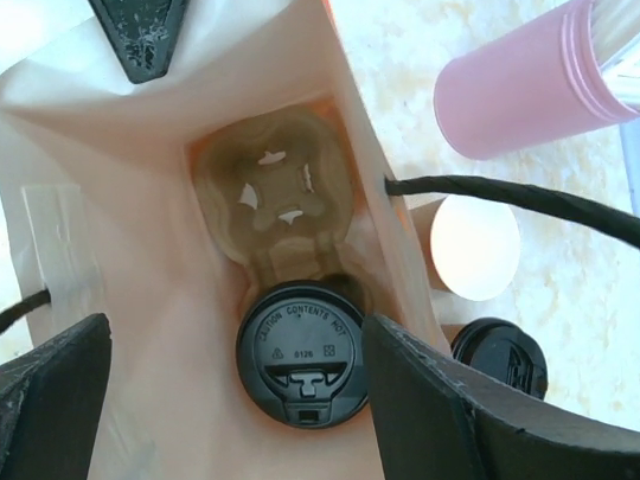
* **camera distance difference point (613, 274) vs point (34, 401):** 555 millimeters
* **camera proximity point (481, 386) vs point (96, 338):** Point (481, 386)
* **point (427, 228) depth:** 403 millimeters
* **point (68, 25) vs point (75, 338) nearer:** Point (75, 338)
